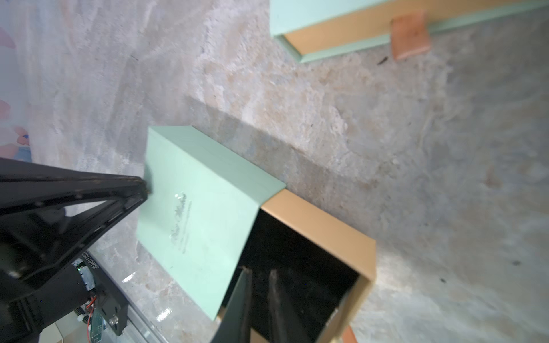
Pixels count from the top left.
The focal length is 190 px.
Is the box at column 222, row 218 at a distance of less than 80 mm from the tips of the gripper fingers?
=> yes
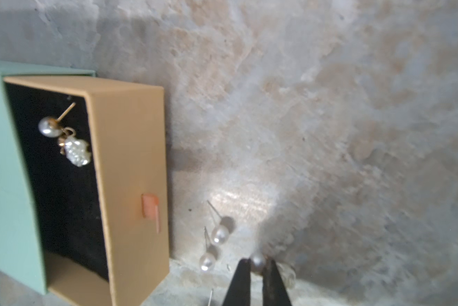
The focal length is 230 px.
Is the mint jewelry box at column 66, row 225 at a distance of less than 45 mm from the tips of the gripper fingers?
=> no
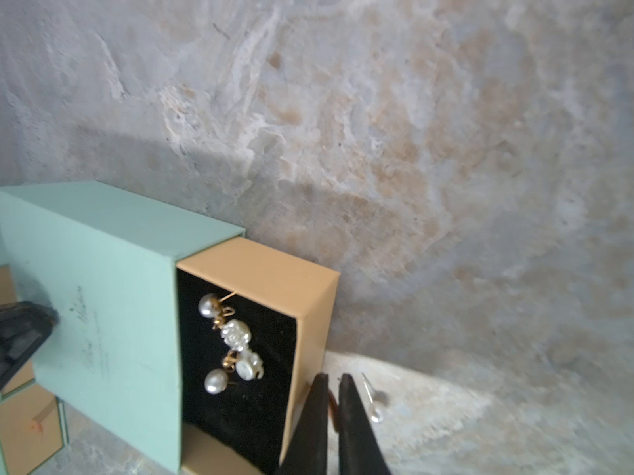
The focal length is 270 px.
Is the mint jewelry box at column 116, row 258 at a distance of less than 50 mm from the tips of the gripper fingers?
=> no
